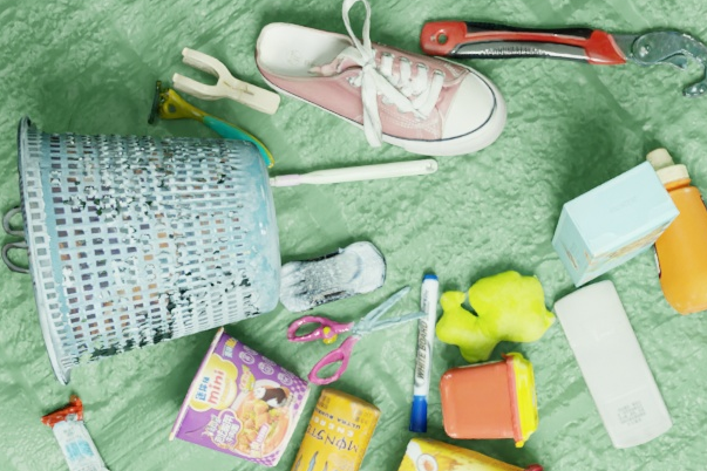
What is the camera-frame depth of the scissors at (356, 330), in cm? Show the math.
Opposite edges: (310, 370), (426, 314)
Real span across the line of sight ~ 11.7 cm
Span in the image = sqrt((426 - 310)**2 + (370 - 314)**2) = 129 px
Focal length ~ 1080 px
Distance = focal length * real span / span in the image = 1080 * 11.7 / 129 = 98.0 cm
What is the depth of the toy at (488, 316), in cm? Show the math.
Opposite edges: (436, 335), (544, 292)
Real span across the line of sight ~ 10.6 cm
Span in the image = sqrt((544 - 436)**2 + (335 - 292)**2) = 116 px
Distance = focal length * real span / span in the image = 1080 * 10.6 / 116 = 98.7 cm
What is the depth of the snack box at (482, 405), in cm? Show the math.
Opposite edges: (440, 399), (536, 399)
Real span across the line of sight ~ 8.5 cm
Span in the image = 536 - 440 = 96 px
Distance = focal length * real span / span in the image = 1080 * 8.5 / 96 = 95.6 cm
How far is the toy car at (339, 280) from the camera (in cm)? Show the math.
Opposite edges: (279, 291), (385, 261)
Real span across the line of sight ~ 10.2 cm
Span in the image = sqrt((385 - 279)**2 + (291 - 261)**2) = 110 px
Distance = focal length * real span / span in the image = 1080 * 10.2 / 110 = 100.1 cm
